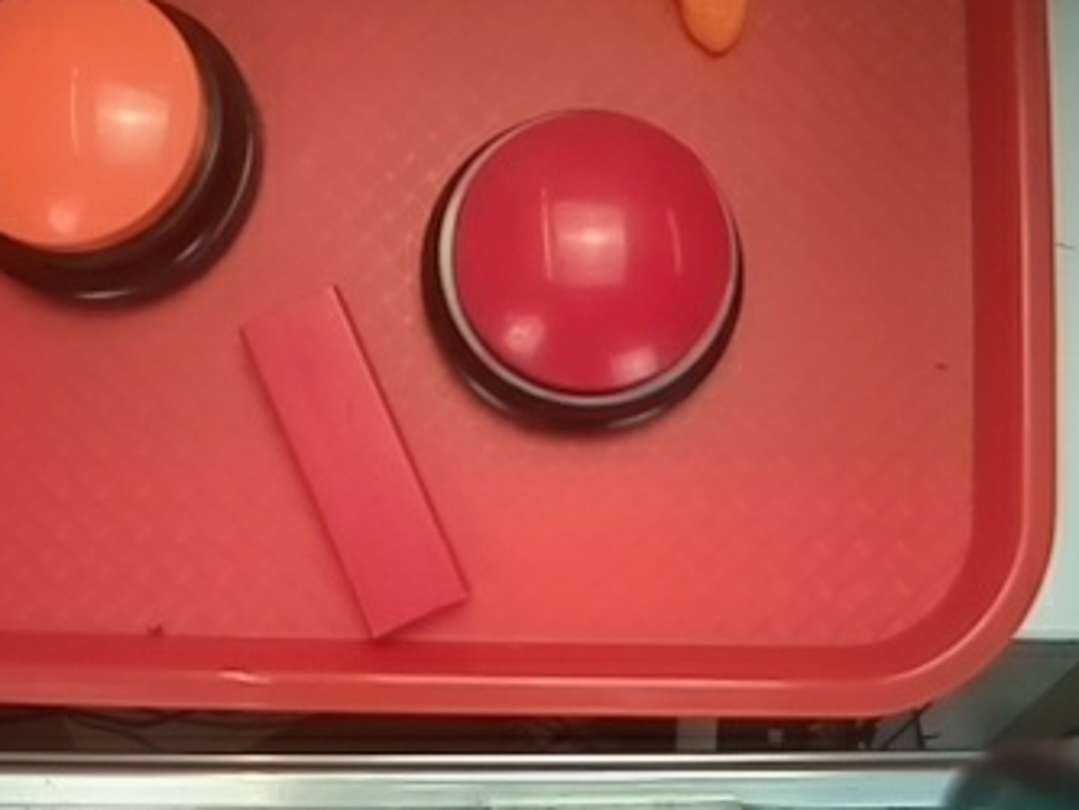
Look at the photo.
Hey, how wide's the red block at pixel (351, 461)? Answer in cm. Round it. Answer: About 3 cm, judging by the image.
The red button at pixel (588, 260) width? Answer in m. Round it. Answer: About 0.08 m, judging by the image.
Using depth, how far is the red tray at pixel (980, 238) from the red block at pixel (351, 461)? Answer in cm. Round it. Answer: They're about 19 cm apart.
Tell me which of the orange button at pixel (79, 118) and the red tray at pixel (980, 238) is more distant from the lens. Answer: The red tray is farther.
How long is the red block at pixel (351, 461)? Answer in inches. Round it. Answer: I make the red block at pixel (351, 461) about 3 in.
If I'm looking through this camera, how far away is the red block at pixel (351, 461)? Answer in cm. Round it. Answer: 28 cm from the camera.
